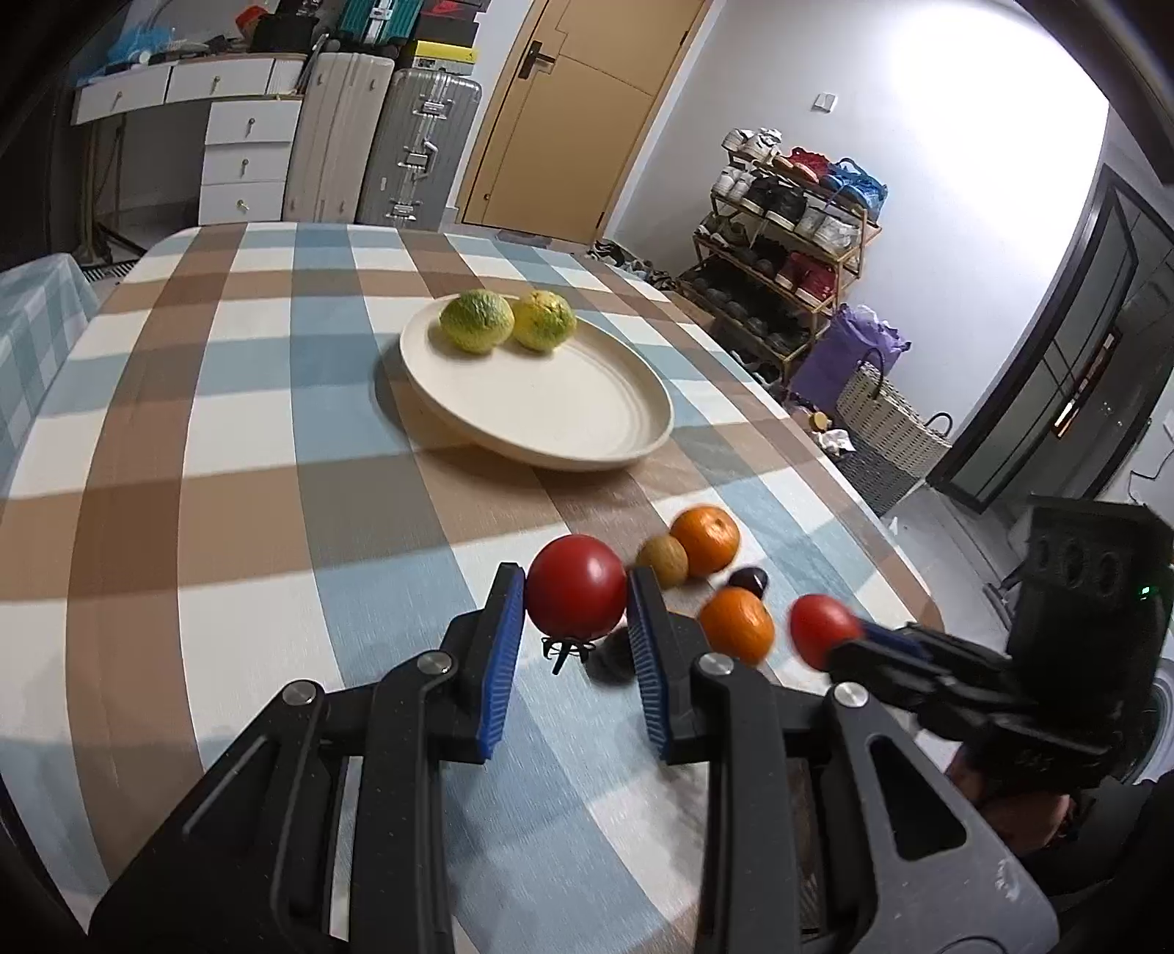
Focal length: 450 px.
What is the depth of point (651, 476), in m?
0.30
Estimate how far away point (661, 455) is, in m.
0.33
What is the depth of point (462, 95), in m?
1.20
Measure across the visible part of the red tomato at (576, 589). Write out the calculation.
Real size ≈ 3.0 cm
Endpoints: (572, 638), (582, 534)
Size in the image = √((582 - 572)² + (638 - 534)²) = 104 px
